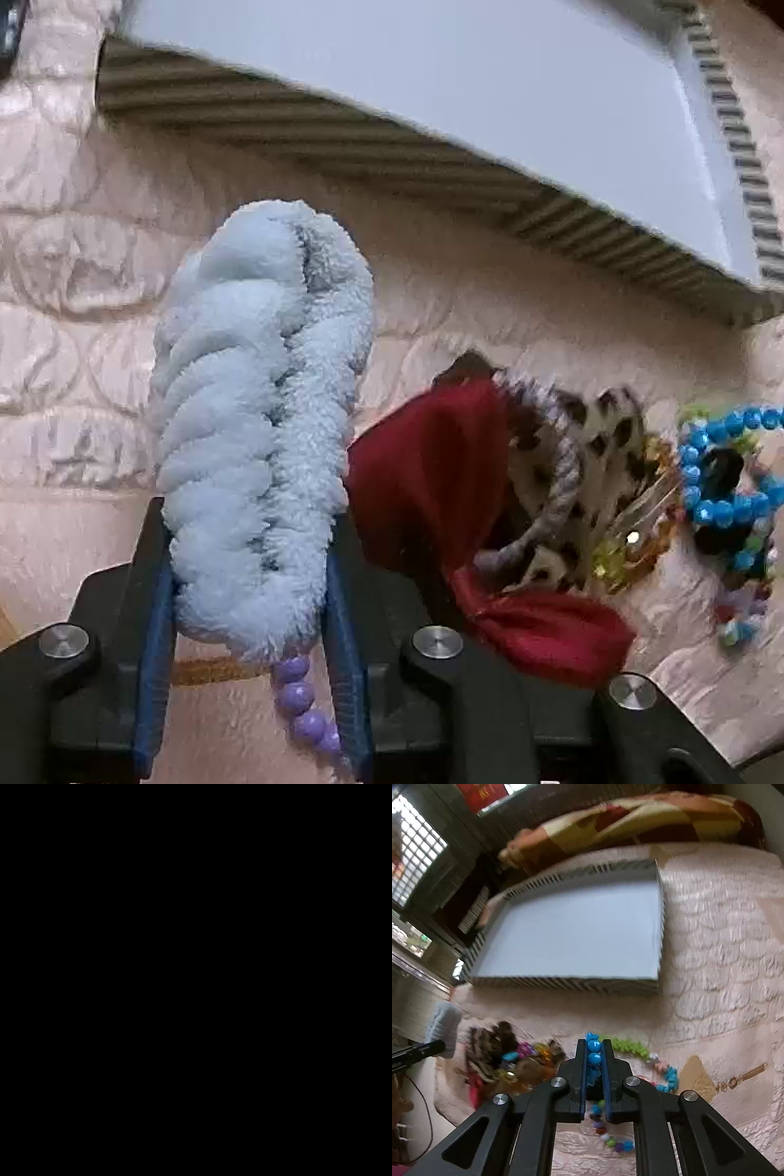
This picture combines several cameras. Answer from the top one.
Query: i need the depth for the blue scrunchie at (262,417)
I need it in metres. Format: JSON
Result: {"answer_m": 0.106}
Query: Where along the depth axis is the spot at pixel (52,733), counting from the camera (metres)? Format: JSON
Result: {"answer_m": 0.060}
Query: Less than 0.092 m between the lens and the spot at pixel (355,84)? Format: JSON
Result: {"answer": false}
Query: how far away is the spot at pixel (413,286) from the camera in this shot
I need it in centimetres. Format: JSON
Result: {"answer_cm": 21.2}
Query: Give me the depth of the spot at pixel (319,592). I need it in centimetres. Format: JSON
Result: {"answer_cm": 10.1}
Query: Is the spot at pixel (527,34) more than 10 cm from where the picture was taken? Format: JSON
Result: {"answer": true}
